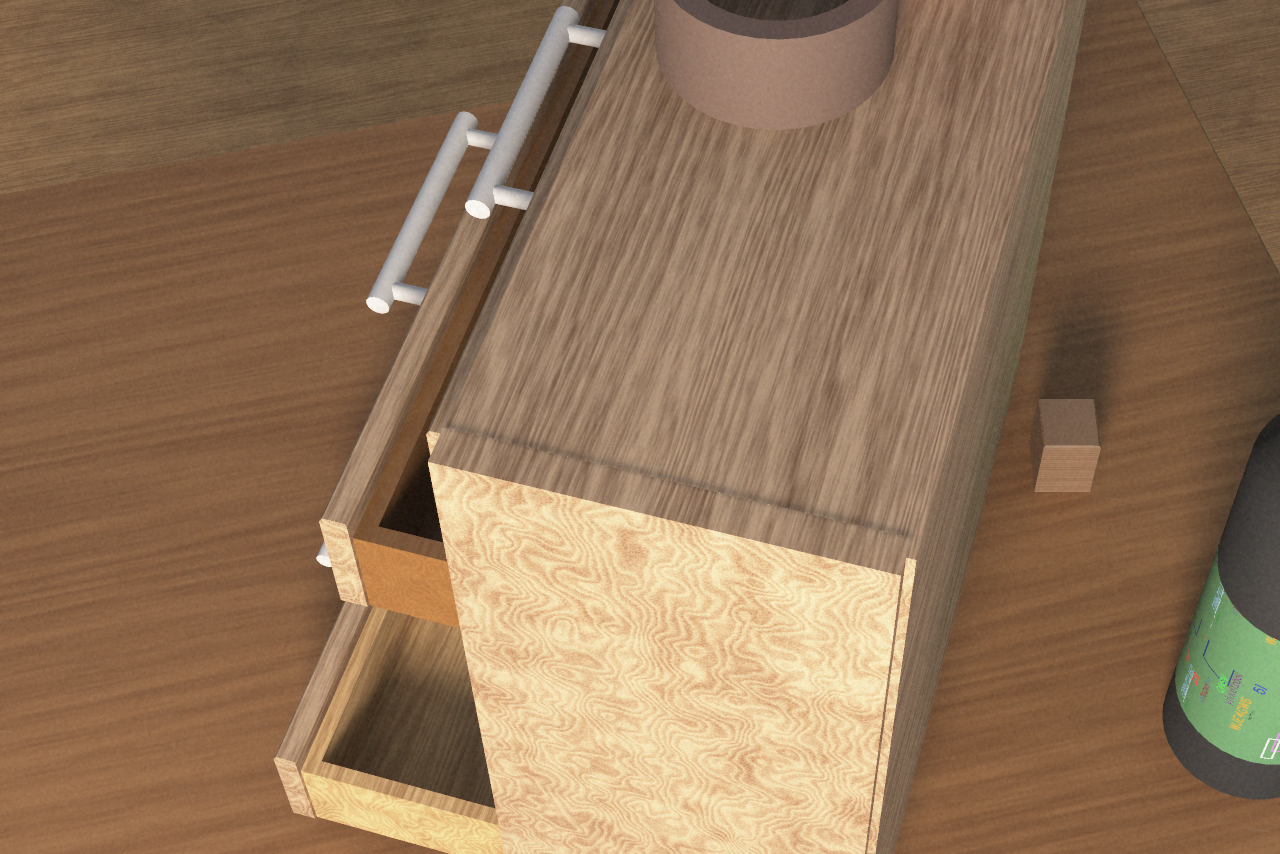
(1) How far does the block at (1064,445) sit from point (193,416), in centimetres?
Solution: It's about 51.2 centimeters.
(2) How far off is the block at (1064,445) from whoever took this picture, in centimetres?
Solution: Around 118.7 centimeters.
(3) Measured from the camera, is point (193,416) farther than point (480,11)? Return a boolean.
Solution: false
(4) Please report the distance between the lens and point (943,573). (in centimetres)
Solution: Roughly 92.4 centimeters.
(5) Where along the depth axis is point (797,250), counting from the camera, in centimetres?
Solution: Point (797,250) sits about 78.9 centimeters away.
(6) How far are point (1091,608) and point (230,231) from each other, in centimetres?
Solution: It's about 58.8 centimeters.
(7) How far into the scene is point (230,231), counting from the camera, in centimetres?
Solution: I'd say 136.0 centimeters.
